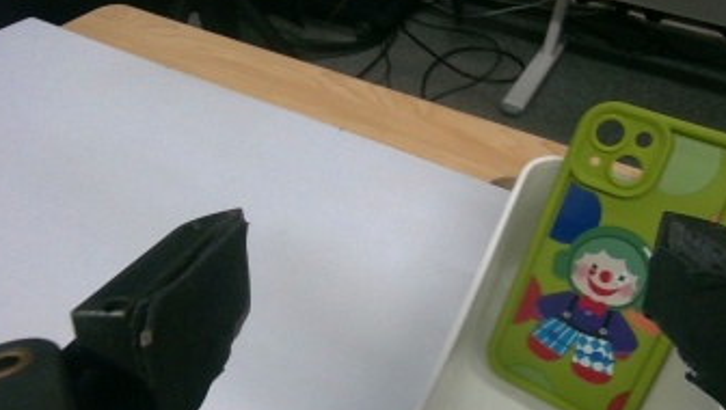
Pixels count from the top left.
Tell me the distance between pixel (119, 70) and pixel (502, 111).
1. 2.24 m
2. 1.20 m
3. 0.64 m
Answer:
2
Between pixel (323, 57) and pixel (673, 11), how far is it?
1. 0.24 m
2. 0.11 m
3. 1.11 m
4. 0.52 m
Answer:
3
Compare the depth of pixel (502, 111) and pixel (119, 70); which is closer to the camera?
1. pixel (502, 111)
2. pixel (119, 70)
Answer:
2
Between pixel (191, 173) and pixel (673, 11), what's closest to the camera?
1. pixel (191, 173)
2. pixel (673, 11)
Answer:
1
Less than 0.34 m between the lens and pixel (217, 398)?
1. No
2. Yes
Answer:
2
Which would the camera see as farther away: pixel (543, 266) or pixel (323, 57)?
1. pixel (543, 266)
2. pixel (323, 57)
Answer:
2
